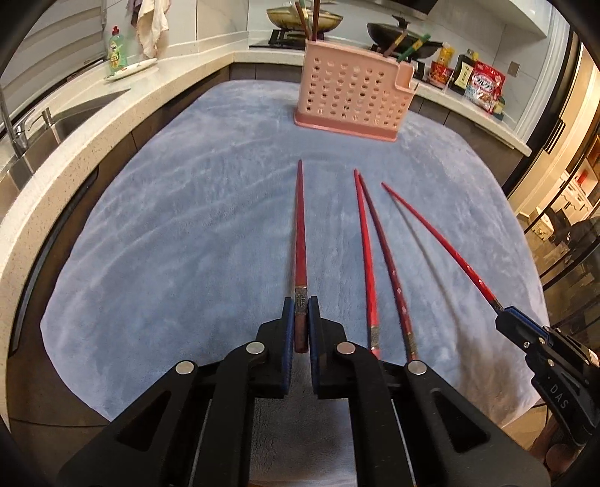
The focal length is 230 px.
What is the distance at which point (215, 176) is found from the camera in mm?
247

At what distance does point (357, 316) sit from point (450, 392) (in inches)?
5.28

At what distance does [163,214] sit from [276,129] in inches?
8.38

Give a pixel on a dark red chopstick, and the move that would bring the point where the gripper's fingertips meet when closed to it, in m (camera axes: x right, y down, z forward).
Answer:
[300, 232], offset (0.000, -0.044, 0.081)

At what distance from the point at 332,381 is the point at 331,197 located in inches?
8.31

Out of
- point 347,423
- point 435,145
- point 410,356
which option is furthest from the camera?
point 435,145

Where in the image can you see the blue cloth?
(168,244)

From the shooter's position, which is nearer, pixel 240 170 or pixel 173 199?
pixel 173 199

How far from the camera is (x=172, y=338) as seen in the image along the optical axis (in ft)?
0.483

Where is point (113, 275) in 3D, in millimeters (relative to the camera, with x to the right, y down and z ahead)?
(-175, 30, 161)

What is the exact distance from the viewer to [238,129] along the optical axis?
1.028 ft

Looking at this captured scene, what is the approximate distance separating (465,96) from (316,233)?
1.192 metres

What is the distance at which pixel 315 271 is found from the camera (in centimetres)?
19.7

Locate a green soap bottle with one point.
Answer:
[116,49]

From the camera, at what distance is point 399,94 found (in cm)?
28.5

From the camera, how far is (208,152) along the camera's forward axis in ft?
0.892

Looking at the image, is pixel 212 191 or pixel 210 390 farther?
pixel 212 191

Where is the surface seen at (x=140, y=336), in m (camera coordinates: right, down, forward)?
(-0.129, 0.075, 0.141)

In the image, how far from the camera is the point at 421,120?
18.67 inches

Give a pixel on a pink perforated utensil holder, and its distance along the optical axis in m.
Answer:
(348, 100), 0.302 m

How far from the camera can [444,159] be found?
0.368m
